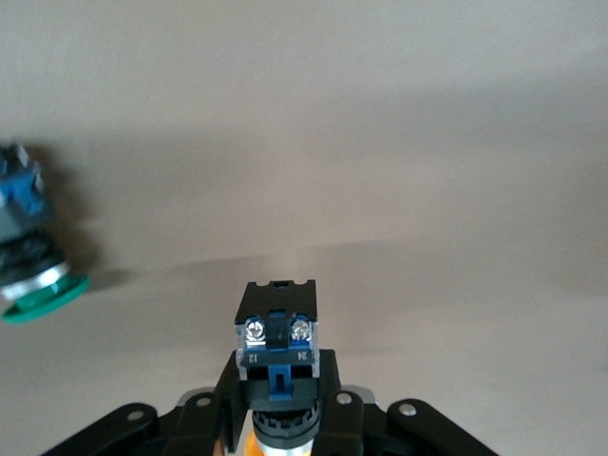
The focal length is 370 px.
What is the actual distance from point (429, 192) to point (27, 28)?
203mm

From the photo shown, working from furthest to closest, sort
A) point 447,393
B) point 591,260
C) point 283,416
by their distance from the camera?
1. point 447,393
2. point 591,260
3. point 283,416

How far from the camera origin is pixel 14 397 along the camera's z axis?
0.726 feet

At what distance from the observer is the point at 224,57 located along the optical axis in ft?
0.55

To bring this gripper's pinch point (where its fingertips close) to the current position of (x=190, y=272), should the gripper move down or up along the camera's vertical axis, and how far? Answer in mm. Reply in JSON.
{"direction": "up", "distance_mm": 40}

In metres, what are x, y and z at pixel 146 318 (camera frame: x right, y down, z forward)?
(-0.093, 0.050, 0.213)

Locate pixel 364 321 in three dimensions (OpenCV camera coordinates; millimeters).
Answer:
(36, 56, 230)

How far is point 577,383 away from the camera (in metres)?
0.27

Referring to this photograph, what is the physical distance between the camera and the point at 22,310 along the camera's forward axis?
17.4cm

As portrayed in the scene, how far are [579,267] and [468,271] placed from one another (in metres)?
0.08

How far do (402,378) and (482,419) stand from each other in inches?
3.27

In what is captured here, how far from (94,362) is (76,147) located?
0.13 meters

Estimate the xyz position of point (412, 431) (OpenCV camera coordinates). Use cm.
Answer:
(2.9, 5.4, 9.9)

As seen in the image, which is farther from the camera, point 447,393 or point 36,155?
point 447,393

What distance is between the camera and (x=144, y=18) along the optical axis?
158 millimetres

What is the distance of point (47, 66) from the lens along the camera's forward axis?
16.1 centimetres

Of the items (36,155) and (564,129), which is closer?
(36,155)

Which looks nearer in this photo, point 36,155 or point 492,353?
point 36,155

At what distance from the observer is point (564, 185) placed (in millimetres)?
212

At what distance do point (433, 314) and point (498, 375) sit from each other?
80 mm

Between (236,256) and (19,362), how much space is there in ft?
0.47

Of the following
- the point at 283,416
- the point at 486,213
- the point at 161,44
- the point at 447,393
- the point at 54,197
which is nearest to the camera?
the point at 283,416

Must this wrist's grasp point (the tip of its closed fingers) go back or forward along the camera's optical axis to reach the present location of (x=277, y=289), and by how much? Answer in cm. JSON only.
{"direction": "back", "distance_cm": 1.9}

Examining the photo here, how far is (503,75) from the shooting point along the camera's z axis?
0.18 m

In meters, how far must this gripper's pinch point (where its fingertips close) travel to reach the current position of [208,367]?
0.09

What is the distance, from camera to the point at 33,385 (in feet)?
0.72

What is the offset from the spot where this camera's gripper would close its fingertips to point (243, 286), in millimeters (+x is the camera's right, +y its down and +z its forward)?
(-26, -31, 48)
